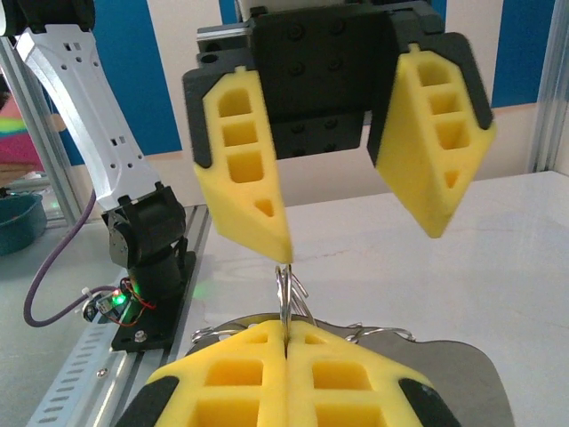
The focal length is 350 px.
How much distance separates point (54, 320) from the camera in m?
0.428

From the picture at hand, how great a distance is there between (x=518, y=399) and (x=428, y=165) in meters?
0.285

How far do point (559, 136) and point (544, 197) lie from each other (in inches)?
8.16

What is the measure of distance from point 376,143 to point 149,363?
340 mm

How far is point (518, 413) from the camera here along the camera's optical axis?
0.277 m

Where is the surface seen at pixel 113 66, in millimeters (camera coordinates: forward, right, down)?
(635, -311, -270)

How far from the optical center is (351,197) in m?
0.769

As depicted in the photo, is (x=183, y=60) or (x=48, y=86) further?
(x=183, y=60)

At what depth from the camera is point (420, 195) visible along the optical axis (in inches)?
4.77

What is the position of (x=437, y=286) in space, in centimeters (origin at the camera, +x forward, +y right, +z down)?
(43.0, 19.2, 9.0)

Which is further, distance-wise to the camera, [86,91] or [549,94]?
[549,94]

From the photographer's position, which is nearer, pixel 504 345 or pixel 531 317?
pixel 504 345

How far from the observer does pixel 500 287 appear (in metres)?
0.413

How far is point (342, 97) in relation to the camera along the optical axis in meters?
0.158

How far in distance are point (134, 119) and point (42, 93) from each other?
17.1cm

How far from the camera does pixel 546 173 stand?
2.280 ft

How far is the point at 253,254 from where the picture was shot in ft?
1.799

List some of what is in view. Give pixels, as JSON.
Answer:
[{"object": "keyring", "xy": [284, 292]}]
